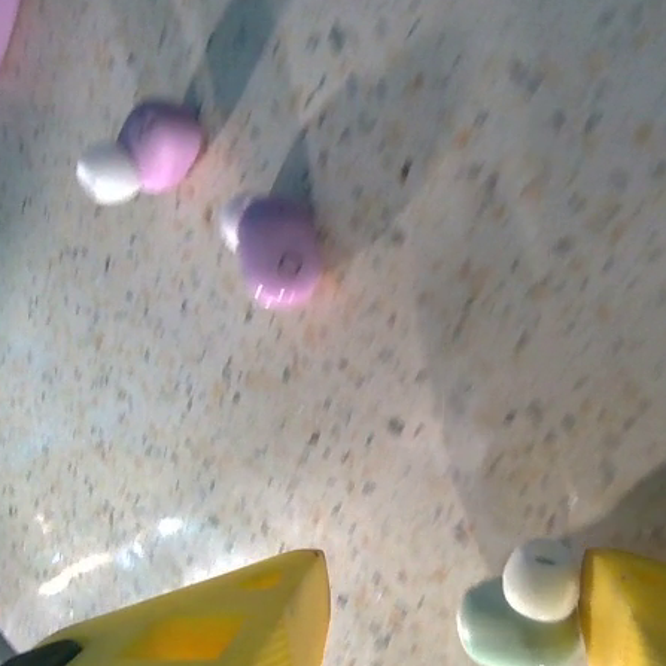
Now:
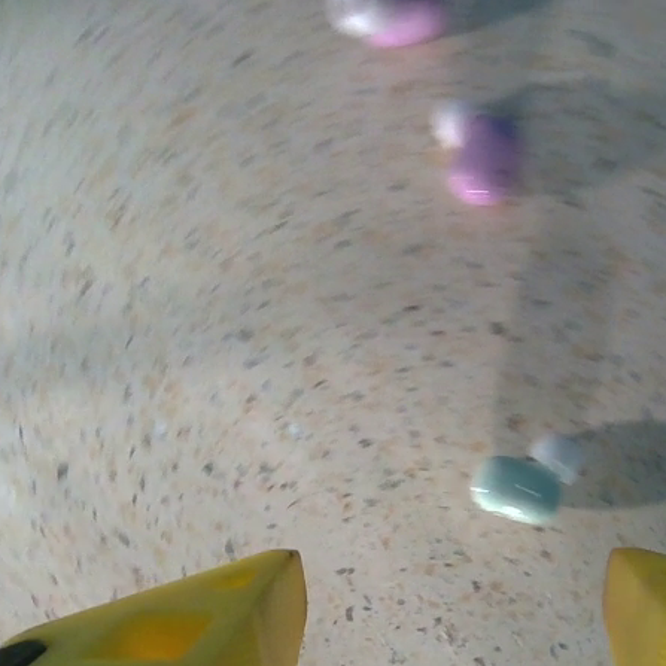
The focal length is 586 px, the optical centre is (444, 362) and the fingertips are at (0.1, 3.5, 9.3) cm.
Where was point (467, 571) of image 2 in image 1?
out of view
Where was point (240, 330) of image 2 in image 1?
[208, 516]
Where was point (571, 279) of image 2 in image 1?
[435, 329]
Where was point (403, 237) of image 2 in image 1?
[274, 366]
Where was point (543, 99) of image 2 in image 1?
[317, 138]
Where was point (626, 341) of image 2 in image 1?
[532, 380]
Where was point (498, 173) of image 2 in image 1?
[282, 263]
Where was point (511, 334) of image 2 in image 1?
[411, 426]
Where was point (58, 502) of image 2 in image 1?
out of view
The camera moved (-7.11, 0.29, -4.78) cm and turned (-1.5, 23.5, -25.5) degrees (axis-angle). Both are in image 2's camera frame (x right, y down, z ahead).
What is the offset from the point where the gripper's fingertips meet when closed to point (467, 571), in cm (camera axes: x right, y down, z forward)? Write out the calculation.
Same point in image 1: out of view, so can't triangulate
Depth ≈ 15.2 cm
Right of the camera = (x − centre x) × depth ÷ focal length = (467 − 444) × 15.2 ÷ 586 = 0.6 cm
Down from the camera = (y − centre y) × depth ÷ focal length = (571 − 362) × 15.2 ÷ 586 = 5.4 cm
Offset = (right, down, depth) − fingertips = (0.6, 5.4, 15.2) − (0.1, 3.5, 9.3) = (0.5, 1.9, 5.9) cm
Is that point where the fingertips would close? no
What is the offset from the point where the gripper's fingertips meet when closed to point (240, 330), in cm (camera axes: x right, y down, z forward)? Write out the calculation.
Same point in image 1: (208, 516)
Lens distortion: small
With the camera's turn undone = (208, 516) rotated by (1.5, -23.5, 25.5) degrees = (-204, 329)
Disparity in x = -204 − 240 = -444 px
Pixels from centre = -204 − 444 = -648 px
Depth = (focal length × move right − pixels from centre × move ahead) ÷ disparity = (586 × (-7.11) − (-648) × (-4.78)) ÷ (-444) = (-4166.46 − 3097.44) ÷ (-444) = -7263.9 ÷ (-444) = 16.4 cm
Right of the camera = (x − centre x) × depth ÷ focal length = (240 − 444) × 16.4 ÷ 586 = -5.7 cm
Down from the camera = (y − centre y) × depth ÷ focal length = (330 − 362) × 16.4 ÷ 586 = -0.9 cm
Offset = (right, down, depth) − fingertips = (-5.7, -0.9, 16.4) − (0.1, 3.5, 9.3) = (-5.8, -4.4, 7.1) cm
Is that point where the fingertips would close? no
